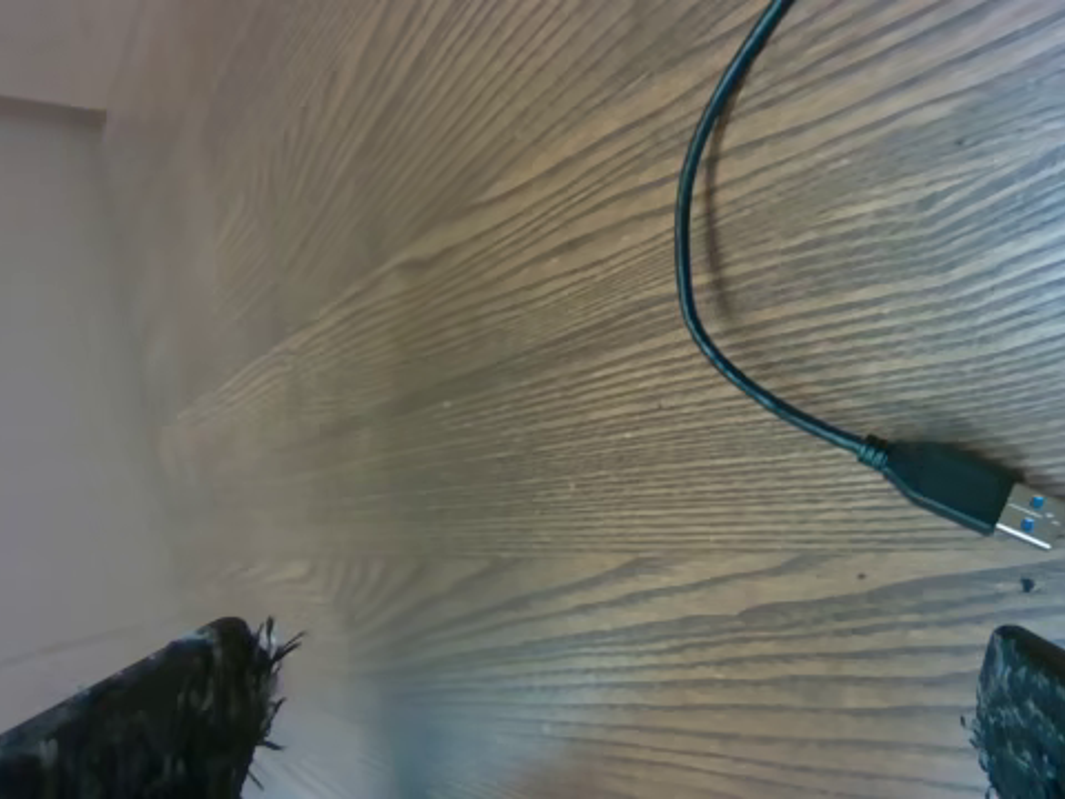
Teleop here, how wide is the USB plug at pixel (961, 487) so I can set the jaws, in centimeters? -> 1.6
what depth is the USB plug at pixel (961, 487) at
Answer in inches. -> 6.8
